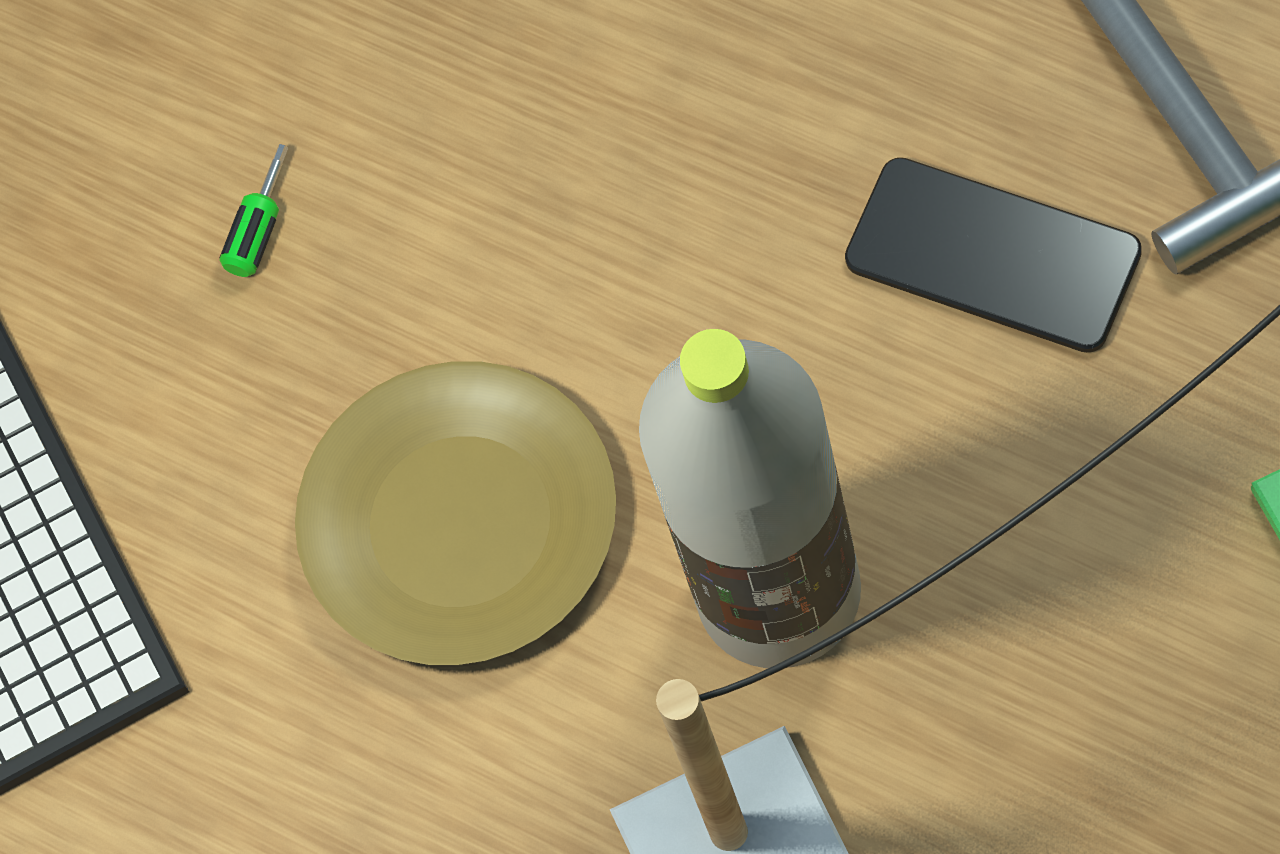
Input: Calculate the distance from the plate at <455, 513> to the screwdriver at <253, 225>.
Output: 0.21 meters.
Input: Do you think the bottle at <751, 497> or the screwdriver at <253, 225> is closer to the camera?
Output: The bottle.
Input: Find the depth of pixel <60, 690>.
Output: 2.04 meters.
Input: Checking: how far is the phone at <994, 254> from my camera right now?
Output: 2.07 meters.
